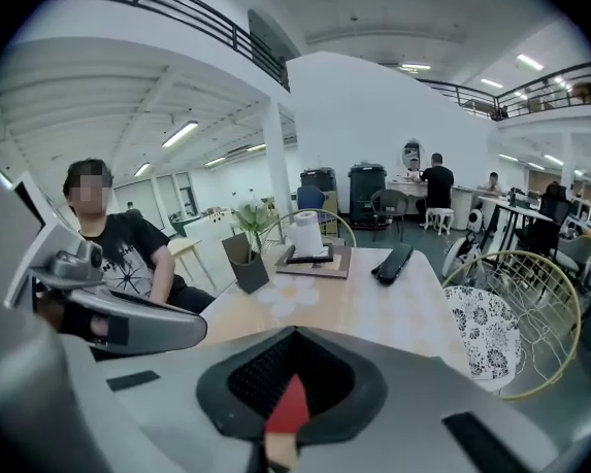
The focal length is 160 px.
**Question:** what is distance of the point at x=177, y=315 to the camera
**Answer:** 0.09m

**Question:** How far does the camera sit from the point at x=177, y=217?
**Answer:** 4.77m

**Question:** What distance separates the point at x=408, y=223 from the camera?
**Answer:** 2.51m

